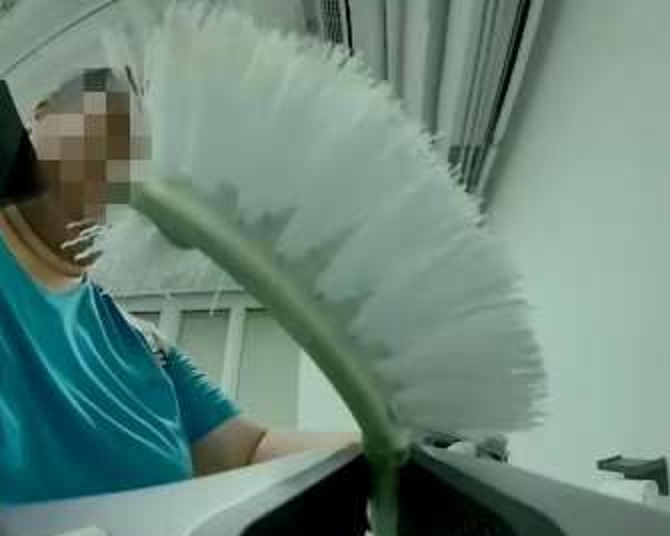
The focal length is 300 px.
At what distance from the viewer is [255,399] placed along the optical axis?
2904 millimetres

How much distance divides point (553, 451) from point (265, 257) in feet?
4.37

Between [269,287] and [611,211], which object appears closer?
[269,287]

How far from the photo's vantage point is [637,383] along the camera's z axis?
1.567ft

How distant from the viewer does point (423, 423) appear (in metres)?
0.08

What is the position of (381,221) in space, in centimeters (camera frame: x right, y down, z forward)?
(1.2, -1.3, 8.0)

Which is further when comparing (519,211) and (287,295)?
(519,211)

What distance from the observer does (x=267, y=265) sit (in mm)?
80

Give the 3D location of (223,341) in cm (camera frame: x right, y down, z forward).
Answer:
(-125.6, 78.6, 329.6)

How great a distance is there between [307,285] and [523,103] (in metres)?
1.43

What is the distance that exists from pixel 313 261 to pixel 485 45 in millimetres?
1368

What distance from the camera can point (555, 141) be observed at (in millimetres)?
850

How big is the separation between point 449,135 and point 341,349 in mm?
1475

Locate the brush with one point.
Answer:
[339,255]

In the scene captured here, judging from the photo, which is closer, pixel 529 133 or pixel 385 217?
pixel 385 217

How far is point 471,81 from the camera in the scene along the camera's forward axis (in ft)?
3.66

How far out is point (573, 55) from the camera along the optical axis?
66.4 centimetres

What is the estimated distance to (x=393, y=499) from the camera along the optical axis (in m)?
0.09
